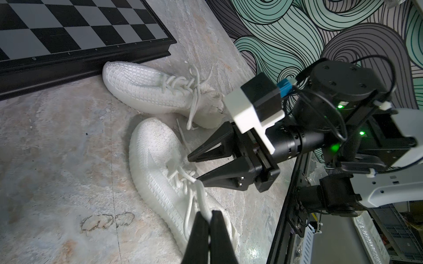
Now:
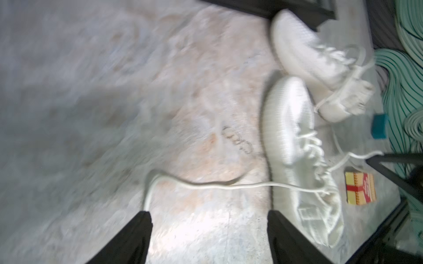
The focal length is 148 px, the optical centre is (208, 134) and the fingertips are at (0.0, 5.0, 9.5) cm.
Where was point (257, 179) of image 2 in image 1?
[153, 239]
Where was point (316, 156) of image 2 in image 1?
[188, 190]
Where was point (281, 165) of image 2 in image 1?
[166, 213]
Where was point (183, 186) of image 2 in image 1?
out of view
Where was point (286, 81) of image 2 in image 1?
[140, 130]
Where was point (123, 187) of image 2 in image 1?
out of view
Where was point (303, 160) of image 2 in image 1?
[183, 196]
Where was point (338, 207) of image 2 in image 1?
[226, 222]
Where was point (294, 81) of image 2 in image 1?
[147, 125]
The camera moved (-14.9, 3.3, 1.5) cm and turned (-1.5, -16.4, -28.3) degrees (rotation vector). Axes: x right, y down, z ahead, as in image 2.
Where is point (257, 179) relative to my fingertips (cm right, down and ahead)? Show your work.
In image 1: (153, 239)
Lens distortion: small
Corrected for the turn = (153, 239) rotated by (1.5, 16.4, 28.3) degrees = (160, 199)
Shift in x = 160 - 257 = -97 px
Pixels from centre = 160 - 208 = -48 px
Depth = (focal length * move right - pixels from centre * move ahead) / shift = (148 * (-14.9) - (-48) * 1.5) / (-97) = (-2205.2 - (-72)) / (-97) = -2133.2 / (-97) = 22.0 cm
Right of the camera: about 7.3 cm
Down from the camera: about 6.3 cm
From the fingertips = (right, down, depth) - fingertips = (7.3, 6.3, 22.0) - (0.0, 5.0, 9.5) = (7.3, 1.3, 12.5) cm
Is that point where the fingertips would close? no
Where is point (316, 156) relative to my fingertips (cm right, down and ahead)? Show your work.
In image 1: (188, 190)
Lens distortion: small
Corrected for the turn = (188, 190) rotated by (1.5, 16.4, 28.3) degrees = (206, 179)
Shift in x = 206 - 316 = -110 px
Pixels from centre = 206 - 208 = -2 px
Depth = (focal length * move right - pixels from centre * move ahead) / shift = (148 * (-14.9) - (-2) * 1.5) / (-110) = (-2205.2 - (-3)) / (-110) = -2202.2 / (-110) = 20.0 cm
Right of the camera: about 14.5 cm
Down from the camera: about 2.8 cm
From the fingertips = (right, down, depth) - fingertips = (14.5, 2.8, 20.0) - (0.0, 5.0, 9.5) = (14.5, -2.2, 10.5) cm
Is that point where the fingertips would close? no
